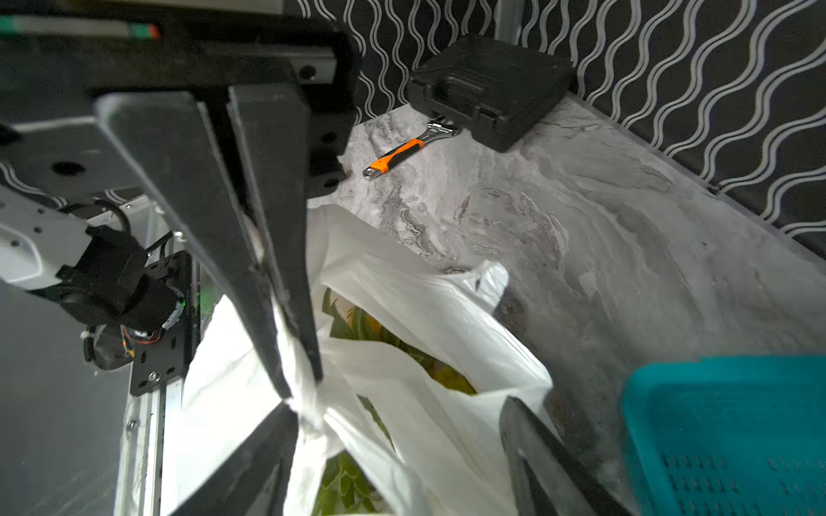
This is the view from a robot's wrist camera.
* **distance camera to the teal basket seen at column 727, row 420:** 25 cm.
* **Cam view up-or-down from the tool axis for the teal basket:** Down.
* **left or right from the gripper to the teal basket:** Right.
